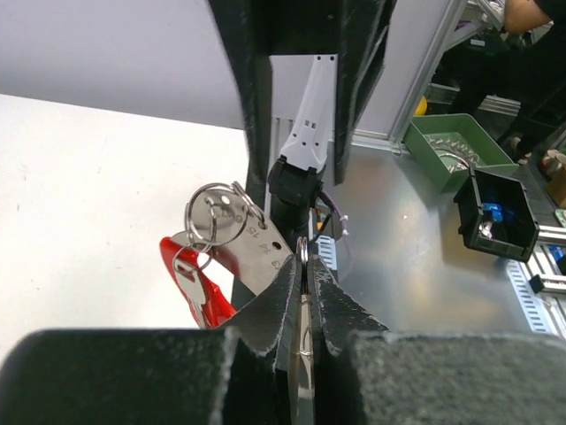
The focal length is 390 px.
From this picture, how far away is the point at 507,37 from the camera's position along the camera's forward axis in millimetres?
1950

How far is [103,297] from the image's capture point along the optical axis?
54.2cm

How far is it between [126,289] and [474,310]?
549 millimetres

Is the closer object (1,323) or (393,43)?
(1,323)

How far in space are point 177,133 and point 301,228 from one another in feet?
1.106

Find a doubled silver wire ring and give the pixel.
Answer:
[215,212]

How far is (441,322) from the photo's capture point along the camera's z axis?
0.594m

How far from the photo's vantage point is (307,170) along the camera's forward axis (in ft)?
2.005

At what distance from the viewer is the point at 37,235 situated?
0.591 m

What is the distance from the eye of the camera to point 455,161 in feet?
2.802

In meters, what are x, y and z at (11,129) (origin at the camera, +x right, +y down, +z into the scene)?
(-0.493, -0.150, 0.730)

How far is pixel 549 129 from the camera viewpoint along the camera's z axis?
1.732m

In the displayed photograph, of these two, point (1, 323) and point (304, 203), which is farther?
point (304, 203)

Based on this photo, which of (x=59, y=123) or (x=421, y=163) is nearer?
(x=59, y=123)

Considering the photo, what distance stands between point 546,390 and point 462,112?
2.127m

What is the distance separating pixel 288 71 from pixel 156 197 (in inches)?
14.86

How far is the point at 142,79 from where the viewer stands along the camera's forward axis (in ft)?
2.640

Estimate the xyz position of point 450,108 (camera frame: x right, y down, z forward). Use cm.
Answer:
(87.3, -54.2, 193.7)
